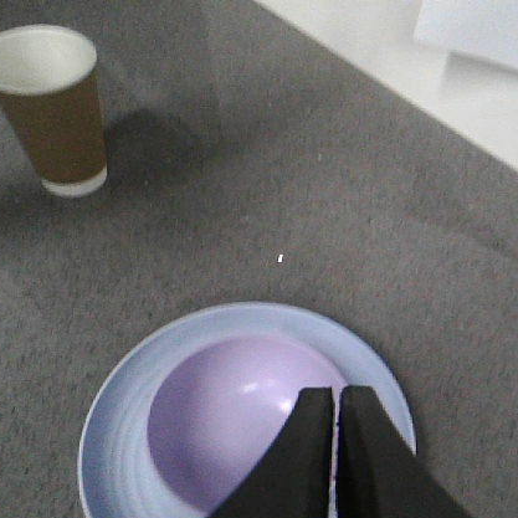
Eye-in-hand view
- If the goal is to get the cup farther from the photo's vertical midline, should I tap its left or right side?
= right
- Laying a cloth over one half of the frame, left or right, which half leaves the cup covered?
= left
